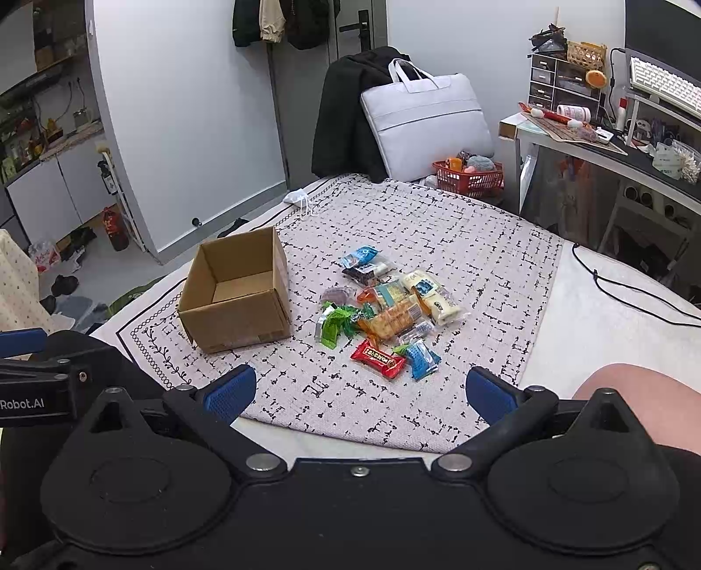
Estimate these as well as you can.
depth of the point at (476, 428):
35 centimetres.
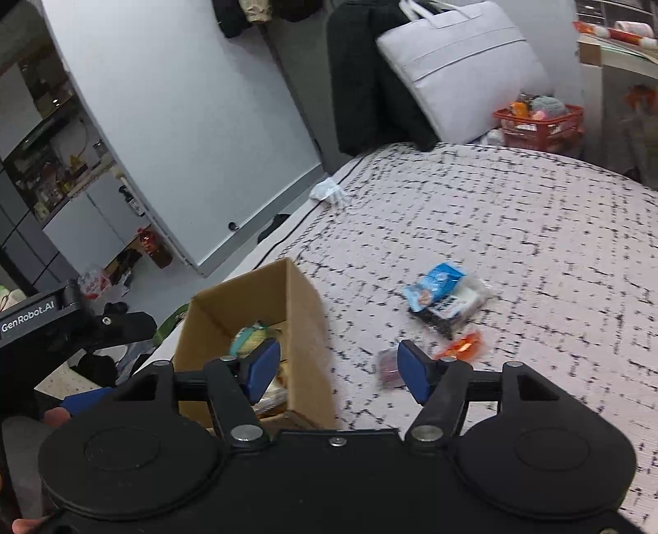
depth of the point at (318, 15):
94 centimetres.
